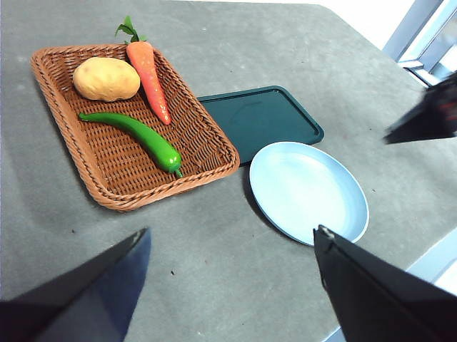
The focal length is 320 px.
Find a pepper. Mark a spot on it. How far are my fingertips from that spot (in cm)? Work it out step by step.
Where the fingertips would meet: pixel (233, 236), depth ≈ 13.3 cm
Pepper: pixel (134, 131), depth ≈ 44.9 cm
Forward = object depth − fingertip depth = 44.9 − 13.3 = 31.6 cm
Right of the fingertips ≈ -13.7 cm
Down from the fingertips ≈ -8.3 cm
Total distance = √(forward² + right² + down²) = √(31.6² + (-13.7)² + (-8.3)²) = 35.4 cm
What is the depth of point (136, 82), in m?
0.49
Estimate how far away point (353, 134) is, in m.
0.68
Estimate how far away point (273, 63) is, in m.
0.77
